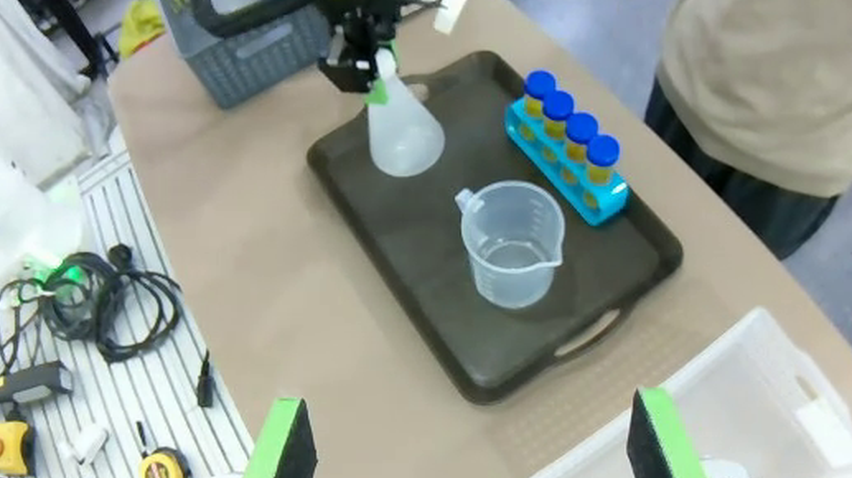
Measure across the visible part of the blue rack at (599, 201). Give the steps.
Physical size ~ 17.7 cm
Opposite edges: (510, 105), (617, 213)
Size in pixels = sqrt((617 - 510)**2 + (213 - 105)**2) = 152 px
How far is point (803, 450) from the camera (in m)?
0.530
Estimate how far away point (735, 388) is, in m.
0.570
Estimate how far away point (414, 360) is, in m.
0.621
